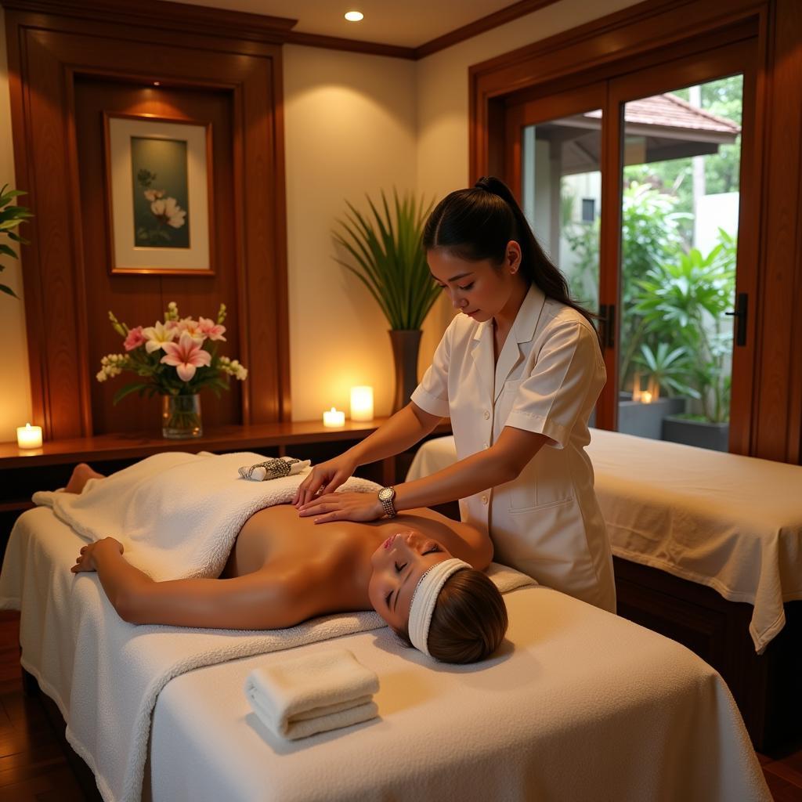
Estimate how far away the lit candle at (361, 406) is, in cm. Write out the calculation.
Endpoints: (361, 385), (361, 421)
True size ≈ 17.7 cm
Size in pixels = 421 - 385 = 36 px
Focal length ≈ 850 px
Distance = focal length * true size / size in pixels = 850 * 17.7 / 36 = 417.9 cm
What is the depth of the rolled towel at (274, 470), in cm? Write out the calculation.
Endpoints: (238, 475), (310, 462)
True size ≈ 18.4 cm
Size in pixels = sqrt((310 - 238)^2 + (475 - 462)^2) = 73 px
Distance = focal length * true size / size in pixels = 850 * 18.4 / 73 = 214.2 cm
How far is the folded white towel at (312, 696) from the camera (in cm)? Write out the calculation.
Endpoints: (251, 709), (378, 680)
True size ≈ 19.3 cm
Size in pixels = sqrt((378 - 251)^2 + (709 - 680)^2) = 130 px
Distance = focal length * true size / size in pixels = 850 * 19.3 / 130 = 126.2 cm
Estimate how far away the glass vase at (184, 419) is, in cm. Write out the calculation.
Endpoints: (182, 395), (182, 439)
True size ≈ 18.4 cm
Size in pixels = 439 - 395 = 44 px
Distance = focal length * true size / size in pixels = 850 * 18.4 / 44 = 355.5 cm
